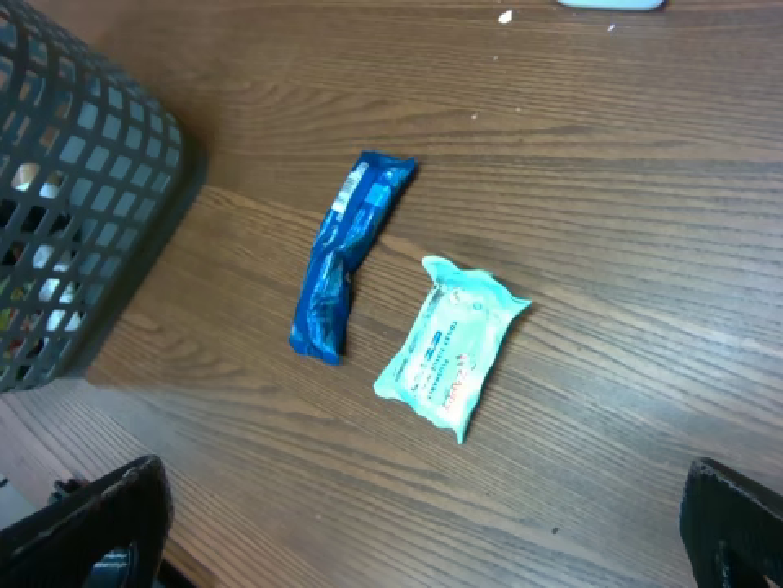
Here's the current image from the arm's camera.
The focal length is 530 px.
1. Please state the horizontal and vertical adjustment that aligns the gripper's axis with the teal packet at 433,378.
Right: 6 mm; down: 151 mm.
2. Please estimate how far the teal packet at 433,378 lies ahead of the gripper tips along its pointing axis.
260 mm.
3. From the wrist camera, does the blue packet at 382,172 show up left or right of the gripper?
Left.
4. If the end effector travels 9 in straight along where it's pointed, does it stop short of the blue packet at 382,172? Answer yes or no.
Yes.
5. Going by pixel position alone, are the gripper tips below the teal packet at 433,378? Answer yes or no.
Yes.
